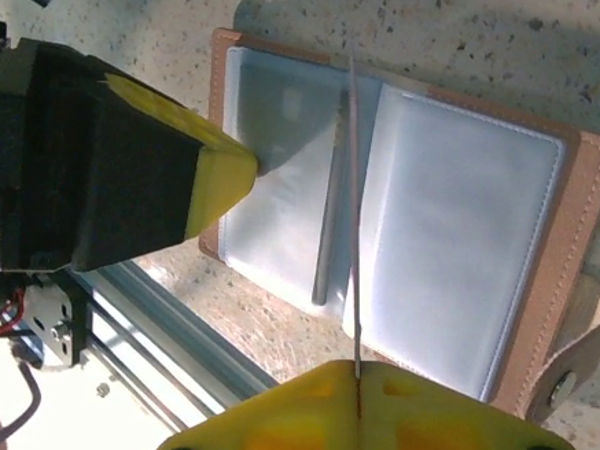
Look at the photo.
### Could you estimate how far the spot at column 238, row 166 is from the camera? Use inches.
around 7.7 in

### Could you estimate how far the spot at column 343, row 424 is from the camera? Use inches.
around 2.7 in

### Could you estimate how far the spot at column 131, row 357 is from the camera? Use inches.
around 14.2 in

### Could you estimate how far the spot at column 323, row 356 is from the camera? Use inches.
around 9.4 in

